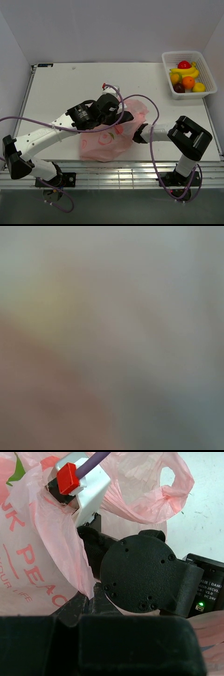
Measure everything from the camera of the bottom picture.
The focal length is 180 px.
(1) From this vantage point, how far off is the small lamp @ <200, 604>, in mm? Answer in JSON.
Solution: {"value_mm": 182}
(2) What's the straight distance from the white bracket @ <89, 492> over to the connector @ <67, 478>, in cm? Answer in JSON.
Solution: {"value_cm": 2.7}
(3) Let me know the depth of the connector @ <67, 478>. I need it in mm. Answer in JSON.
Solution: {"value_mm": 144}
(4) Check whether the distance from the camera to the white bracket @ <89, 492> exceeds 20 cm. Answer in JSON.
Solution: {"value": false}
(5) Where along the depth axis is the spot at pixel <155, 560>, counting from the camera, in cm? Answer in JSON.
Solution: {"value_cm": 13.1}
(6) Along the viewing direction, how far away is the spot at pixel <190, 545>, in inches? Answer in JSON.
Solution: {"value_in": 17.0}
